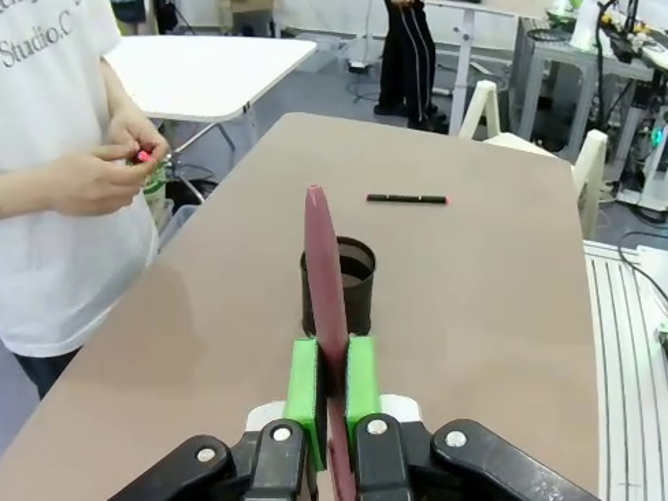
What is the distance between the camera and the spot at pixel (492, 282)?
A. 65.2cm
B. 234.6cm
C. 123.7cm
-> A
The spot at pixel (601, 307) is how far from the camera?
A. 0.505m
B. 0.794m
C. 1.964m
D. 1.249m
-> B
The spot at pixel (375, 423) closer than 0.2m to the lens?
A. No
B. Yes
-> B
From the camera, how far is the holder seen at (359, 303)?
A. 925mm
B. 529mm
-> B
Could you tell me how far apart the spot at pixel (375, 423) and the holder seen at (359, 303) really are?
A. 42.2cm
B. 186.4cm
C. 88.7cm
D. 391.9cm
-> A
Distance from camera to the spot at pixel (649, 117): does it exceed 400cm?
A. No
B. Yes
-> A
